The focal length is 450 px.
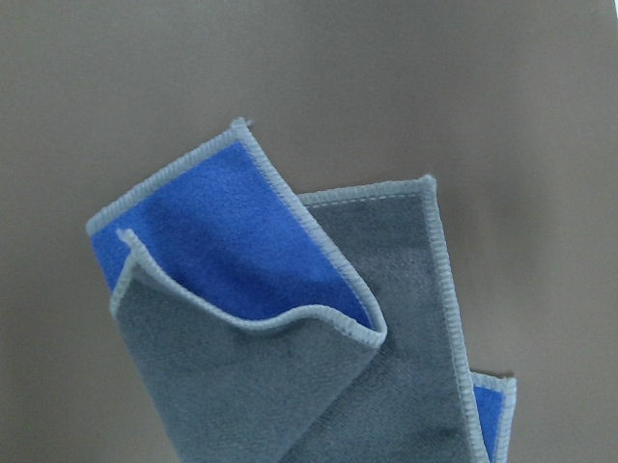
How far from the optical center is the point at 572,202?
0.640ft

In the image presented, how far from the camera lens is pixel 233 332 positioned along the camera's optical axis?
0.620 feet

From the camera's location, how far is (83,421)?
21.8 cm

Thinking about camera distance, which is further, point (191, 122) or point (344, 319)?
point (191, 122)

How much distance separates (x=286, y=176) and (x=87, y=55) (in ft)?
0.34

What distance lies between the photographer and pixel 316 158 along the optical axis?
0.20m

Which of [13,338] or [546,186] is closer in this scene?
[546,186]

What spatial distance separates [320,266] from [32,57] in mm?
160

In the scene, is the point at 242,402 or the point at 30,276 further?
the point at 30,276

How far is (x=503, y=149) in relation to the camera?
194mm

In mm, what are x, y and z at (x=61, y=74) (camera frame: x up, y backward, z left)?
(70, -201, 112)

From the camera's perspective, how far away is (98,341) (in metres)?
0.21

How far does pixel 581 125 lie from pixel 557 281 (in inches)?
2.69

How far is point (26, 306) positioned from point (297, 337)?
5.30 inches

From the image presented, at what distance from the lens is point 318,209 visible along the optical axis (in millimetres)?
196

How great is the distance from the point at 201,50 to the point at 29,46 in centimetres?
7.9

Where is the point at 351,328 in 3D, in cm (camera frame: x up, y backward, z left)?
(-3.8, -17.4, -1.6)

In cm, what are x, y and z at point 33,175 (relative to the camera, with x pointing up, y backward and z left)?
(2.6, -20.7, 12.8)

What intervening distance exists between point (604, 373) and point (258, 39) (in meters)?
0.22

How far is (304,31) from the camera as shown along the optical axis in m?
0.19

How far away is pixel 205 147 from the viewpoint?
0.639 ft
